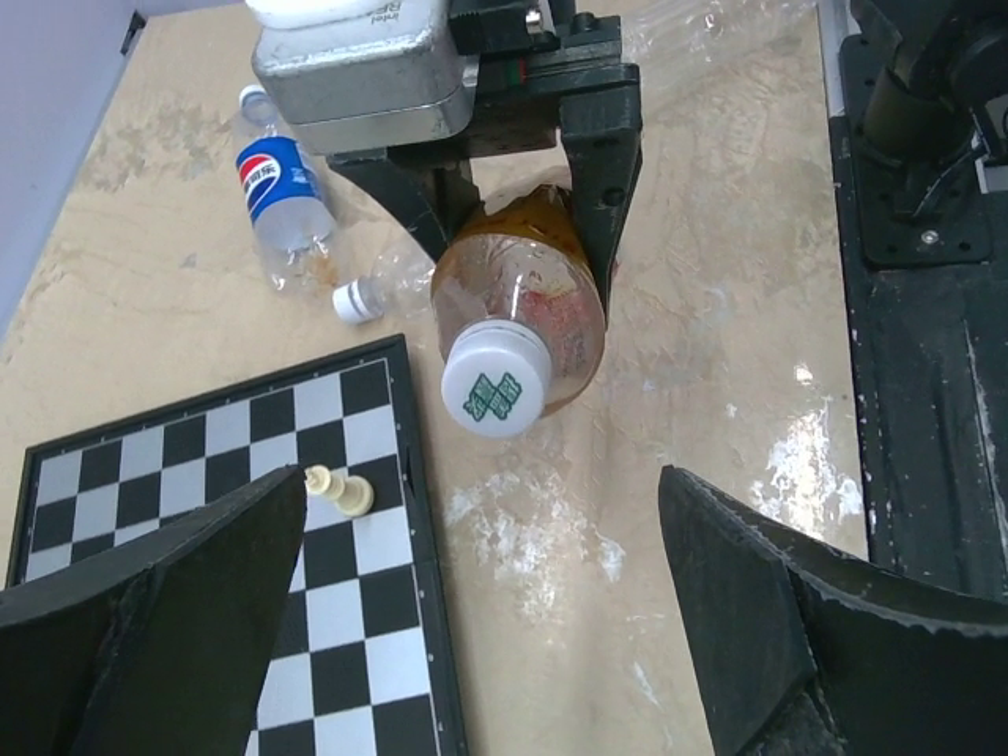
(1) If the bottle at x=292, y=219 and the white cap at x=498, y=370 were slid sideways until both sat on one line of sight from the camera, which would be hidden behind the other, the bottle at x=292, y=219 or the white cap at x=498, y=370?
A. the white cap
B. the bottle
Solution: B
(2) Would the bottle at x=292, y=219 lead if the bottle at x=292, y=219 and the white cap at x=498, y=370 got reeled in toward the camera together?
A. no
B. yes
Solution: A
(3) Trimming the picture strip by strip from its top, does the bottle at x=292, y=219 survive longer than the white cap at x=498, y=370?
A. no
B. yes
Solution: A
(4) If x-coordinates increased from the right edge toward the left edge, would the bottle at x=292, y=219 have a lower x-coordinate than the white cap at x=498, y=370?
A. no
B. yes
Solution: A
(5) Along the image's horizontal, which way should someone push the white cap at x=498, y=370 to move it toward the bottle at x=292, y=219, right or left?
A. right
B. left
Solution: B
(6) If the gripper ignored the item closer to the image's top edge, which of the bottle at x=292, y=219 or the white cap at x=498, y=370 would it pick?
A. the white cap
B. the bottle
Solution: A
